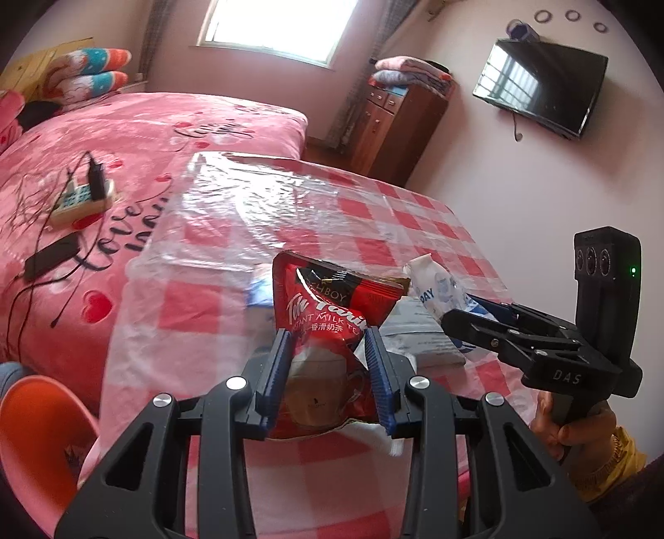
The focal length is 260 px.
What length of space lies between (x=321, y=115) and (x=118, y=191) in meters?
2.387

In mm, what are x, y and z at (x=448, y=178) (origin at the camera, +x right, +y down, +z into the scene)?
(686, -527, 1267)

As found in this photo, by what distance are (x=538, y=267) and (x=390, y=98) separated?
4.802 ft

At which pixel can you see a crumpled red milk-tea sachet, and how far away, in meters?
(328, 323), 0.115 meters

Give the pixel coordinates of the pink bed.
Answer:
[124,137]

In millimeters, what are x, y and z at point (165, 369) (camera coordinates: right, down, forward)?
(-127, 77, 158)

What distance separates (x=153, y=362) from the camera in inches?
6.22

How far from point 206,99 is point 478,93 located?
61.72 inches

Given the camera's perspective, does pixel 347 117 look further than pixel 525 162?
Yes

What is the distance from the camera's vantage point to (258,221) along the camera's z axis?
32.4 cm

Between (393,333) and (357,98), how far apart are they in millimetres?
2588

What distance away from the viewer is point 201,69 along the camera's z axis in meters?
1.723

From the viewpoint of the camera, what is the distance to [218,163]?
0.402 meters

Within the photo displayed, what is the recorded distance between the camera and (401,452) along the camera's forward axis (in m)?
0.169

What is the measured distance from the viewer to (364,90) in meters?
2.021

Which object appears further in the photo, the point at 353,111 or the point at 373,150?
the point at 353,111

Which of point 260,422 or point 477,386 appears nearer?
point 260,422

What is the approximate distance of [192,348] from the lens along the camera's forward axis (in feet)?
0.592

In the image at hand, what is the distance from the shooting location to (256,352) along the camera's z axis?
0.653ft

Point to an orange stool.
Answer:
(37,419)

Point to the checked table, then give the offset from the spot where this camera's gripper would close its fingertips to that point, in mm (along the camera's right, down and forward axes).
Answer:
(374, 215), offset (82, -133, 309)
